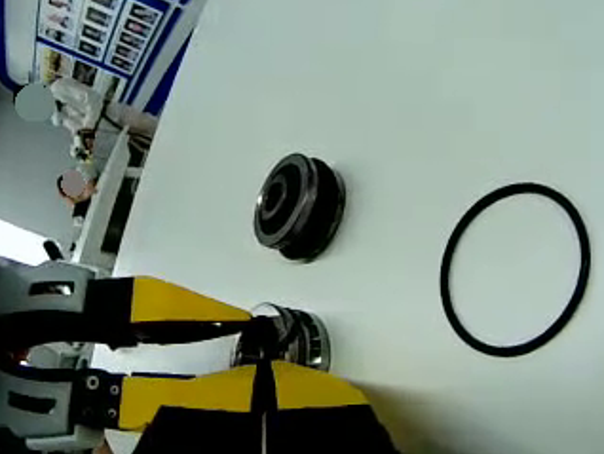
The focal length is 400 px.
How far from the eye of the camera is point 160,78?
127.16 inches

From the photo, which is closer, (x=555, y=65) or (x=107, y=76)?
(x=555, y=65)

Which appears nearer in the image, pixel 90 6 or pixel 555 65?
pixel 555 65

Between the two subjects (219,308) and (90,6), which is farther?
(90,6)

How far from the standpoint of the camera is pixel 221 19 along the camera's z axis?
56.4 cm

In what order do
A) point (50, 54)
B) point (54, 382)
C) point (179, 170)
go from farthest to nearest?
point (50, 54) > point (179, 170) > point (54, 382)

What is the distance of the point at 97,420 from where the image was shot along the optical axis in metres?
0.121

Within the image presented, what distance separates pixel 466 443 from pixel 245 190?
198 mm

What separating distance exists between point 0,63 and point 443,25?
447.0cm

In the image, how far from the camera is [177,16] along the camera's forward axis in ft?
8.354

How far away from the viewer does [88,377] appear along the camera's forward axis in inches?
5.06

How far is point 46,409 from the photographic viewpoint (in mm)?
124

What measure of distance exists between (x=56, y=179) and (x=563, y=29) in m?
4.425

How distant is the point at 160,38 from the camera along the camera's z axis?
2769 mm

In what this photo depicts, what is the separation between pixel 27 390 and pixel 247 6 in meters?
0.469

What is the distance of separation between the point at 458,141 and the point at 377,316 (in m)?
0.061

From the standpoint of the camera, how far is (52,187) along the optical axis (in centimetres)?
360.3

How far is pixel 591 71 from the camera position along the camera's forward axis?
80mm

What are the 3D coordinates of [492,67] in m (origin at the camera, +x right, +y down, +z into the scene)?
(0.063, -0.049, 0.112)

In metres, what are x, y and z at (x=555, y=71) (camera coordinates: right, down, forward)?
(0.073, -0.041, 0.091)

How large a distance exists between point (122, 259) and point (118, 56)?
3085 millimetres

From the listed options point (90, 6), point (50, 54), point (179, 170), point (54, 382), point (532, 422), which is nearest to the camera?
point (532, 422)

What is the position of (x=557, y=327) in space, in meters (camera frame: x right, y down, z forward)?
(0.058, 0.024, 0.076)
